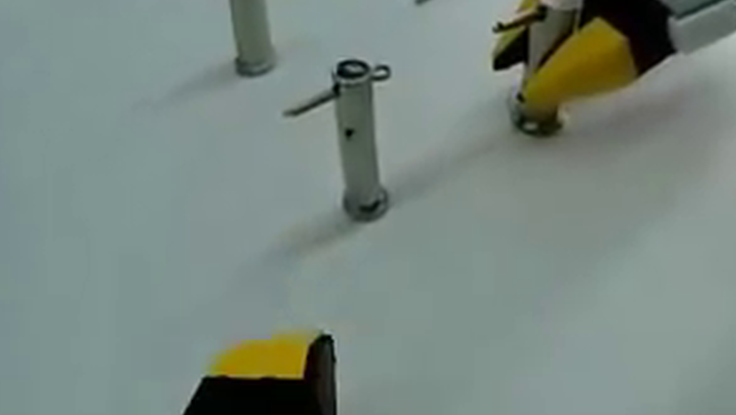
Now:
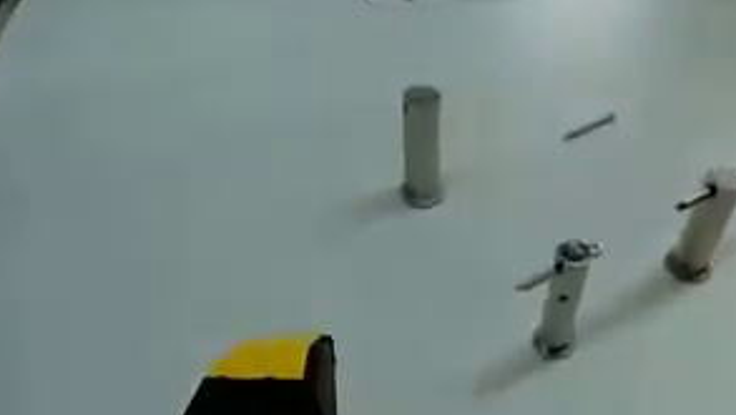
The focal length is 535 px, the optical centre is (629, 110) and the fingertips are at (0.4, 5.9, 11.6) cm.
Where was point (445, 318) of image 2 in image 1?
[256, 184]
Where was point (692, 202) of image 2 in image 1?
[513, 23]
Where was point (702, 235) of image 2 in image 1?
[533, 64]
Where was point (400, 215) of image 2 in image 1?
[230, 88]
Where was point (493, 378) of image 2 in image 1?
[295, 245]
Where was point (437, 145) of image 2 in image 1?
[261, 6]
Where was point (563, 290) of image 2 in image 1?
[347, 121]
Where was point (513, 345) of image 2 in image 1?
[322, 211]
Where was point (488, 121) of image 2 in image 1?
out of view
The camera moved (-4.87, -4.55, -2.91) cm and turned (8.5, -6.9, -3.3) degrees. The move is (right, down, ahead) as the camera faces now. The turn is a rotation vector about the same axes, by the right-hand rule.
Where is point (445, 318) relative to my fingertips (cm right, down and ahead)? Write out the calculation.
Match in image 1: (256, 184)
Lens distortion: too large to triangulate
Depth by eye ≈ 22.0 cm
Right of the camera ≈ -8.3 cm
Down from the camera ≈ 9.4 cm
Offset = (right, down, depth) - fingertips = (-8.3, 9.4, 22.0) - (0.4, 5.9, 11.6) = (-8.7, 3.5, 10.4) cm
Between the fingers? no
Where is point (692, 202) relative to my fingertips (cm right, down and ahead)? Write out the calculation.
Match in image 1: (513, 23)
Lens distortion: small
Without the rotation = (513, 23) rotated by (-8.5, 6.9, 3.3) degrees = (583, 100)
Disparity in x = 583 - 692 = -109 px
Pixels from centre = 583 - 629 = -46 px
Depth = (focal length × move right - pixels from centre × move ahead) / disparity = (535 × (-4.87) - (-46) × (-2.91)) / (-109) = (-2605.45 - 133.86) / (-109) = -2739.31 / (-109) = 25.1 cm
Right of the camera = (x - centre x) × depth / focal length = (692 - 629) × 25.1 / 535 = 3.0 cm
Down from the camera = (y - centre y) × depth / focal length = (202 - 110) × 25.1 / 535 = 4.3 cm
Offset = (right, down, depth) - fingertips = (3.0, 4.3, 25.1) - (0.4, 5.9, 11.6) = (2.6, -1.6, 13.5) cm
Between the fingers? no
